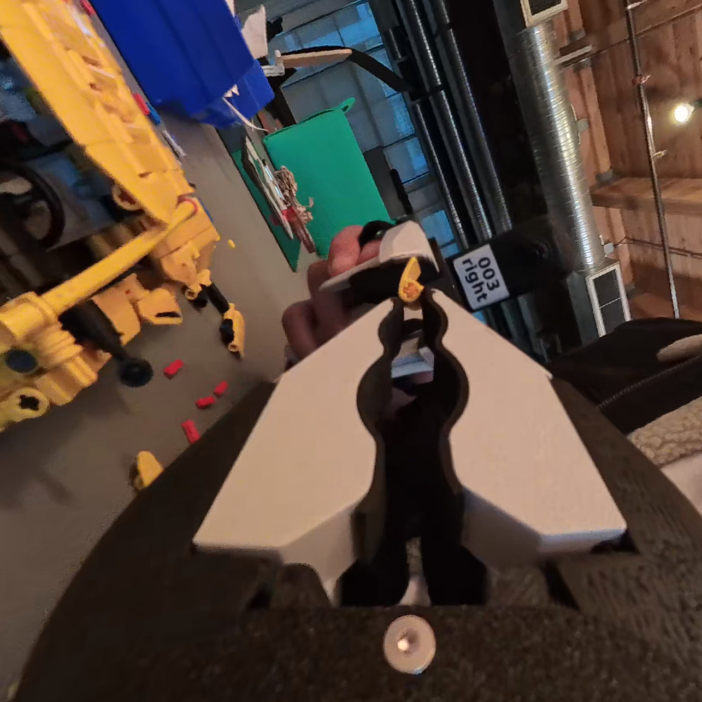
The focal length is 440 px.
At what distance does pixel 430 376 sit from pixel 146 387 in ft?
0.52

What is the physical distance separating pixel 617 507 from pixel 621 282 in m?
4.34

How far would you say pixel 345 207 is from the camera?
1.38 m

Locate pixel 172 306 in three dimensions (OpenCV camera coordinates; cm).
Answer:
(-6.2, -1.7, 17.1)

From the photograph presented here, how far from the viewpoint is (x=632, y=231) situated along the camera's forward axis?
394.8 cm

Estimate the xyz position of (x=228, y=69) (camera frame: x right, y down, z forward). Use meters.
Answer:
(-0.106, -0.256, 0.413)

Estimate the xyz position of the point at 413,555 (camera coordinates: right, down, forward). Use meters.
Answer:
(0.045, 0.138, 0.301)

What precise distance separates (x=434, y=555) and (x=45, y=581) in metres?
0.21

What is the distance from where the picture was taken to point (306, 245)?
118.8 centimetres

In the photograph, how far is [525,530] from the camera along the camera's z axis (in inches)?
2.49

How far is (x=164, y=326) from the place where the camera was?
256 mm

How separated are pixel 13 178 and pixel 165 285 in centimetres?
6.1

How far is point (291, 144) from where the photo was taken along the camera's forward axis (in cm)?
134.4

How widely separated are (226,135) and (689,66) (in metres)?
3.52

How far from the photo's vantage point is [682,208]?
109.79 inches

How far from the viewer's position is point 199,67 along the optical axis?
1.349ft

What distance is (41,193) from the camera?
4.87 inches
